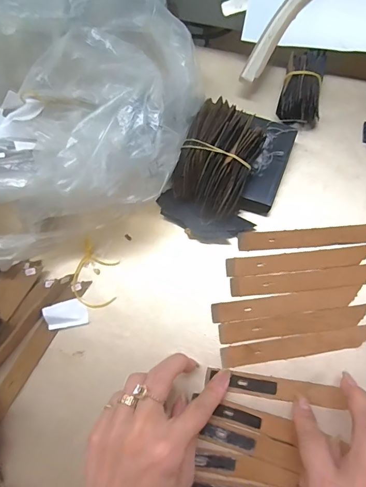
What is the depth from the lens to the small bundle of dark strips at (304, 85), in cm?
36.1
